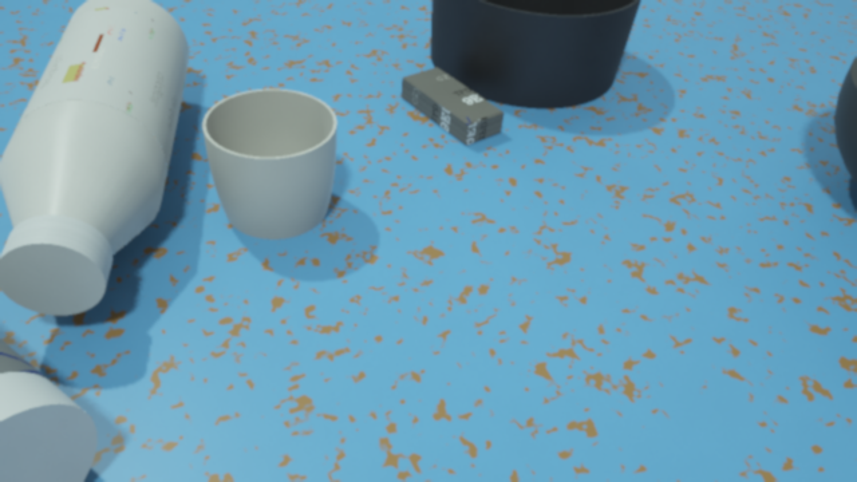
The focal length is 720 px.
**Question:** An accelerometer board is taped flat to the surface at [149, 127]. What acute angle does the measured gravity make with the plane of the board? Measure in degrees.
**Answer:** 31°

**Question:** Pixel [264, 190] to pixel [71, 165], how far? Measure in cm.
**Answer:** 6.2 cm

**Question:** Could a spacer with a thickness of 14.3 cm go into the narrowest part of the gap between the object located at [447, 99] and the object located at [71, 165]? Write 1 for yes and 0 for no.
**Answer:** 0

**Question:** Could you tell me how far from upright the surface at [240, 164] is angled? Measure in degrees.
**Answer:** 0°

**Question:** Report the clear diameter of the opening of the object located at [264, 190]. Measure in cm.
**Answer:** 4.6 cm

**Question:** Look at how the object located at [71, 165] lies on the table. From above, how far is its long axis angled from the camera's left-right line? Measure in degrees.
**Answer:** 81°

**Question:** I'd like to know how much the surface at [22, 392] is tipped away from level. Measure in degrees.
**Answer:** 33°

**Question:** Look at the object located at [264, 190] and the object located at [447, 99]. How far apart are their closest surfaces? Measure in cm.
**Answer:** 7.2 cm

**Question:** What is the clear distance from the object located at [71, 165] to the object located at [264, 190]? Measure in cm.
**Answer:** 1.5 cm

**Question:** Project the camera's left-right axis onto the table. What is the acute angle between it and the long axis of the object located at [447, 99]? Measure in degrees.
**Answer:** 52°

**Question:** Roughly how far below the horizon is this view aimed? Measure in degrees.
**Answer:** 41°

